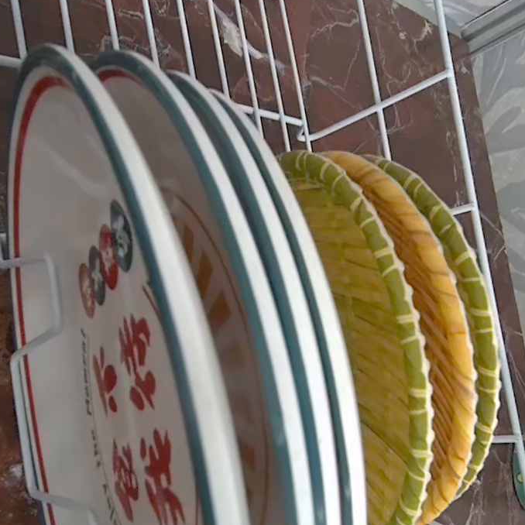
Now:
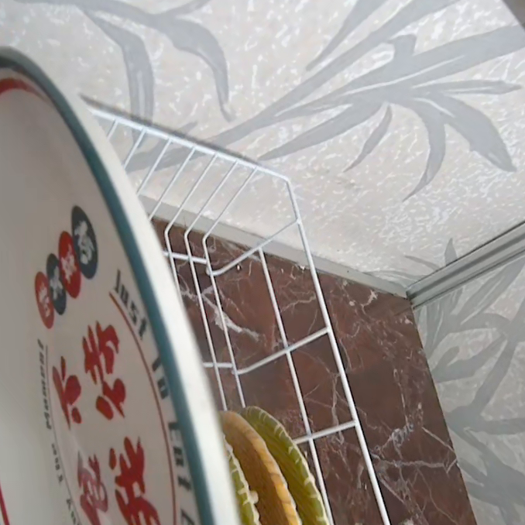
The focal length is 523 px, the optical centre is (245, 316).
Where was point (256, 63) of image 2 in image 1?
out of view
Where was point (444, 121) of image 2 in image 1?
out of view
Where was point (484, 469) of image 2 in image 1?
out of view
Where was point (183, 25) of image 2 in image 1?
out of view
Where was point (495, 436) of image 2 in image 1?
out of view
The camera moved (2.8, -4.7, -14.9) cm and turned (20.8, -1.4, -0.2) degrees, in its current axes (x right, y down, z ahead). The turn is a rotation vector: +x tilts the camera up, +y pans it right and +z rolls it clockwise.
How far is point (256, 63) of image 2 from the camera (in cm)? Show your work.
In image 1: out of view, so can't triangulate
Depth by eye ≈ 47.3 cm
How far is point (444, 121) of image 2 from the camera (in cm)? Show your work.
In image 1: out of view, so can't triangulate
Depth by eye ≈ 59.5 cm
